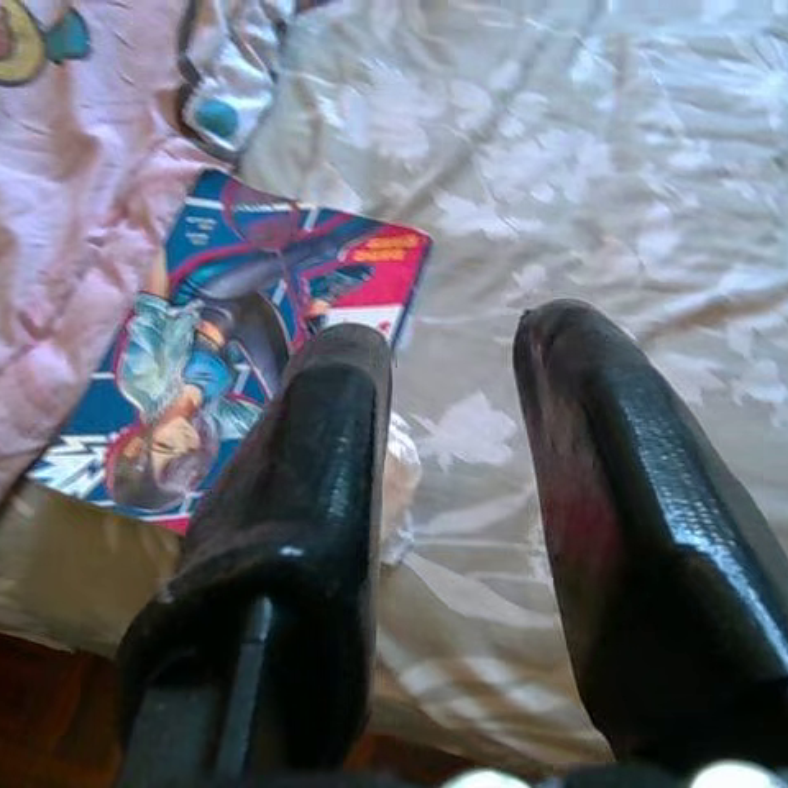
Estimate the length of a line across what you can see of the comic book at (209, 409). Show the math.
Actual span: about 20.8 cm
Endpoints: (146, 519), (325, 209)
Span in the image = sqrt((325 - 146)^2 + (519 - 209)^2) = 358 px
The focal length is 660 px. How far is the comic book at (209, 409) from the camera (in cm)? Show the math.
Depth = focal length * actual span / span in the image = 660 * 20.8 / 358 = 38.3 cm
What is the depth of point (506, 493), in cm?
35.3
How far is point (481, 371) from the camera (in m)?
0.380
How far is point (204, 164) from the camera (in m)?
0.416
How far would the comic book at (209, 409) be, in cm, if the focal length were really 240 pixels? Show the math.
Depth = focal length * actual span / span in the image = 240 * 20.8 / 358 = 13.9 cm
